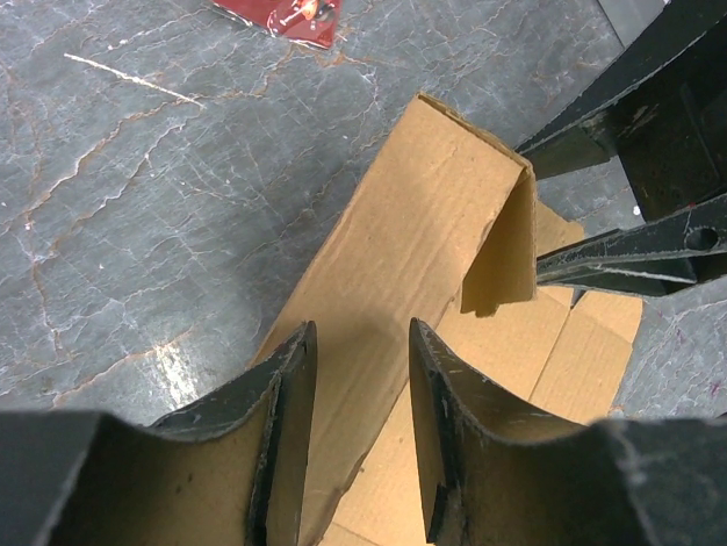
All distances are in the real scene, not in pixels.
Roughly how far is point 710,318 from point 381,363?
0.27 m

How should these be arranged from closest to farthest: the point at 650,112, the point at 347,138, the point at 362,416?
the point at 362,416 → the point at 650,112 → the point at 347,138

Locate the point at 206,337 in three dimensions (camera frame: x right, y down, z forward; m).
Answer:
(-0.079, 0.032, 0.230)

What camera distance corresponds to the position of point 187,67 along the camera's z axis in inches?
9.37

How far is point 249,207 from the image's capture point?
9.44 inches

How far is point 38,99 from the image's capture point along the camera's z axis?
22.1 centimetres

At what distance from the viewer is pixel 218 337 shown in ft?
0.76

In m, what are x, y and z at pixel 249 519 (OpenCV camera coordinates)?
(-0.017, 0.037, 0.067)

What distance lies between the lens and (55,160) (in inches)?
8.67

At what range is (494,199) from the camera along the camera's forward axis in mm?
169

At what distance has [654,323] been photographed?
0.29 m

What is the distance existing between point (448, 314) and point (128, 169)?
18.5 cm

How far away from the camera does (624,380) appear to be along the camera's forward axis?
28.5 cm

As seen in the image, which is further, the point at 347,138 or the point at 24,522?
the point at 347,138

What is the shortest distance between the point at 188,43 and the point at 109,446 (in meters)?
0.25

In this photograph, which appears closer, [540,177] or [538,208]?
[540,177]

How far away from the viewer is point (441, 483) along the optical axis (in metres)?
0.09

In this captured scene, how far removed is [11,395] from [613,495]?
0.26 m

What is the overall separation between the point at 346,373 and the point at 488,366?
0.13m

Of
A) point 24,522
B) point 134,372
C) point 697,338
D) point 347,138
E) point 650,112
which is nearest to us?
point 24,522

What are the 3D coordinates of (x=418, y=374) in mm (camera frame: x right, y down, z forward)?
(15, 27, 122)

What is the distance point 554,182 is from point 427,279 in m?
0.17

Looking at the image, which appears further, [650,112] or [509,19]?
[509,19]
